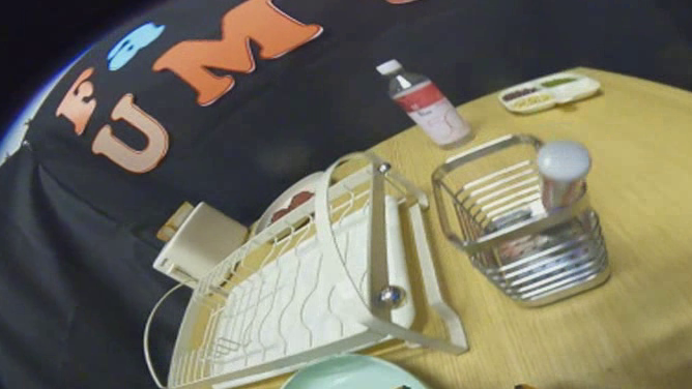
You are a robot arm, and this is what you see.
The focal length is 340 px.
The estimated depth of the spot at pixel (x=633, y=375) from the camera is 11.3 cm.
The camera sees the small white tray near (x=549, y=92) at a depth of 41.4 cm.
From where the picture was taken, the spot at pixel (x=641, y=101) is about 28.5 cm away.
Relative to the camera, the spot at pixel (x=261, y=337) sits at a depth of 41.7 cm.
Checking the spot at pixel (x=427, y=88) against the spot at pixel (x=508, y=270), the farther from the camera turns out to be the spot at pixel (x=427, y=88).
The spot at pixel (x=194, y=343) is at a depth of 60.2 cm.
